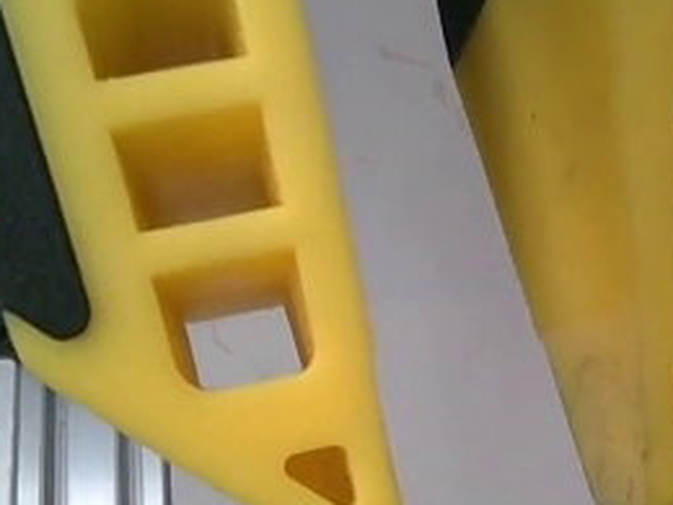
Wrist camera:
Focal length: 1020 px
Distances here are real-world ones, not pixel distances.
The vector from point column 89, row 454 to point column 428, row 164 has a length of 0.206 m.
The depth of point column 632, row 40 is 0.081 m.
Seen from the camera, point column 627, row 265 lies at a depth of 0.086 m.
The depth of point column 102, row 485 is 0.414 m.
The estimated depth of point column 89, row 454 from the camera is 0.422 m.
